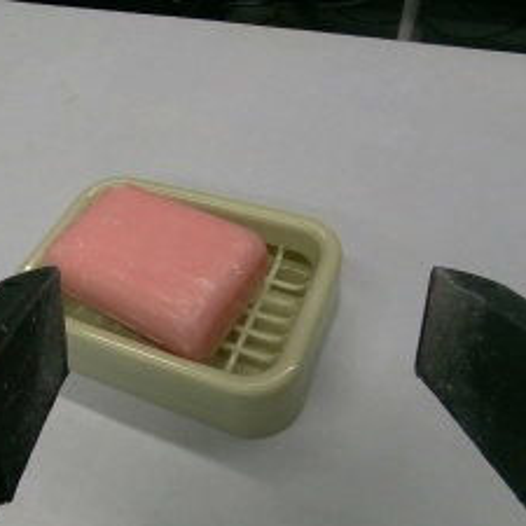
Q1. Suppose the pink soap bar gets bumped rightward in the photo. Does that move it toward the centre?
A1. yes

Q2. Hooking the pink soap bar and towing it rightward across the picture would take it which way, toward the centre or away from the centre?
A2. toward the centre

